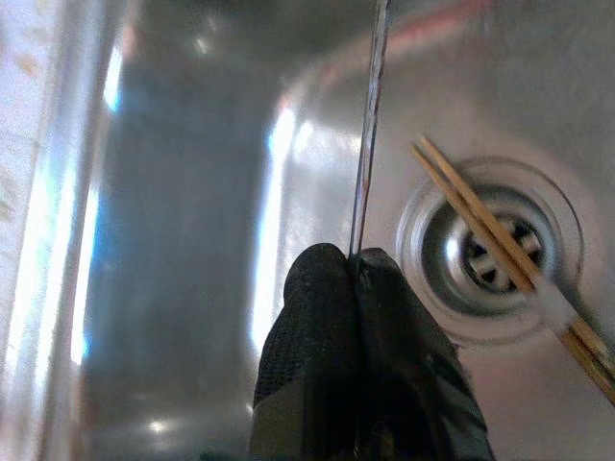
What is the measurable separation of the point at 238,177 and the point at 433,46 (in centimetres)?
17.5

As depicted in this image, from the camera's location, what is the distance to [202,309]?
307mm

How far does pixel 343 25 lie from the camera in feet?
0.90

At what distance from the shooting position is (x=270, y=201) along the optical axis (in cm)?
33.8

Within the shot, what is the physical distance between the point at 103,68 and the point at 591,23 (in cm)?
31.9

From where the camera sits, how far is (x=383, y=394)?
5.8 centimetres

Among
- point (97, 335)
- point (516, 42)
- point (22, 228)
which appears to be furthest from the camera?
point (22, 228)

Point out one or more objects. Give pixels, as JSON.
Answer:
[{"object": "thin metal utensil", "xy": [370, 115]}]

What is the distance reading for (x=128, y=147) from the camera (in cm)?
27.3

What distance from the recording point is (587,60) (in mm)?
191

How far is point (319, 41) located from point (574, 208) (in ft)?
0.68

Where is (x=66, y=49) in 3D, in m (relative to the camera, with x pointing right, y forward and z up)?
(-0.199, 0.315, 0.150)

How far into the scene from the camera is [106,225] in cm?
27.0

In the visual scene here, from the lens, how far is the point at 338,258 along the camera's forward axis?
0.09 m

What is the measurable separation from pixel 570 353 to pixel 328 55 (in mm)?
252

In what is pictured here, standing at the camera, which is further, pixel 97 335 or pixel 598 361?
pixel 97 335

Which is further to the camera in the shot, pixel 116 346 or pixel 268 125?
pixel 268 125

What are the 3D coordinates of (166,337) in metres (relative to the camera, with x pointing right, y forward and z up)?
(-0.107, 0.287, -0.078)
